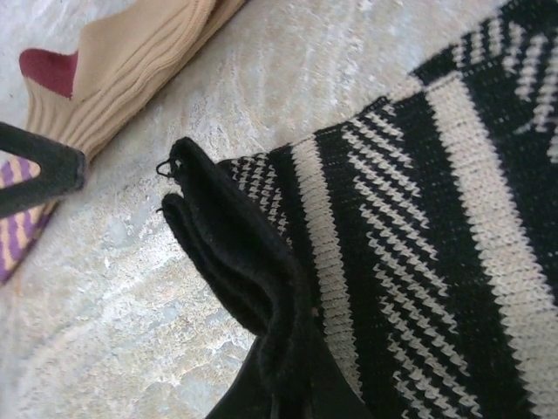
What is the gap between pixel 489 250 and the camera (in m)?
0.073

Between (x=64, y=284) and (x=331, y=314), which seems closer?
(x=331, y=314)

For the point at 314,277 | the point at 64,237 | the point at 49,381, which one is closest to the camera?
the point at 314,277

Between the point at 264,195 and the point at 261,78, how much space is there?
60mm

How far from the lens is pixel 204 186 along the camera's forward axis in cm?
9.9

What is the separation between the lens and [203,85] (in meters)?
0.162

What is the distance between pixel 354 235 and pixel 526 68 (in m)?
0.056

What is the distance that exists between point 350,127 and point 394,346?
5.9cm

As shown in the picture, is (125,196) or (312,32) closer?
(312,32)

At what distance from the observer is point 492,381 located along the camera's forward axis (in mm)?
68

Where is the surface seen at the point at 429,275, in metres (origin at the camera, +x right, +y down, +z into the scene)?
(0.034, 0.015, 0.077)

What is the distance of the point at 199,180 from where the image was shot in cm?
10.0

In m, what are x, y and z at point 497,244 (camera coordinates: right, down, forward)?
(0.046, 0.007, 0.072)

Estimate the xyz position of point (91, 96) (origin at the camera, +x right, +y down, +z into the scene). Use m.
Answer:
(-0.115, -0.068, 0.204)

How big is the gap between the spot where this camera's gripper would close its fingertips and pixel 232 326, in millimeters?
31

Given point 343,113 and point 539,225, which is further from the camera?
point 343,113

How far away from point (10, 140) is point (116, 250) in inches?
2.61

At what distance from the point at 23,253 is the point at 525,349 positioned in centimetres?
26.8

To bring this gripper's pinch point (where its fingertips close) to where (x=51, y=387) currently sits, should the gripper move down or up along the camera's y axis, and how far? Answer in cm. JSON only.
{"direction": "down", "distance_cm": 5.6}

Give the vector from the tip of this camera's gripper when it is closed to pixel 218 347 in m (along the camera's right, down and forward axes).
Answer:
(-0.024, 0.014, 0.025)

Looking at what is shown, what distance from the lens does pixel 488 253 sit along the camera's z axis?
73mm

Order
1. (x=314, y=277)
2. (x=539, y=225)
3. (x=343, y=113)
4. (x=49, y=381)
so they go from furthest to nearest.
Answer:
(x=49, y=381) > (x=343, y=113) > (x=314, y=277) > (x=539, y=225)

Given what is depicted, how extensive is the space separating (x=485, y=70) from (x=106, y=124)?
0.183m

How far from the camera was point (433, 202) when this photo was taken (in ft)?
0.264

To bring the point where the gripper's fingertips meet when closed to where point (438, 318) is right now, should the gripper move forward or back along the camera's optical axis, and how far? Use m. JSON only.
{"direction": "back", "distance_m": 0.020}

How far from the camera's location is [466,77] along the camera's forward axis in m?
0.084

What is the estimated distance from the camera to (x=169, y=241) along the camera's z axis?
0.485 ft
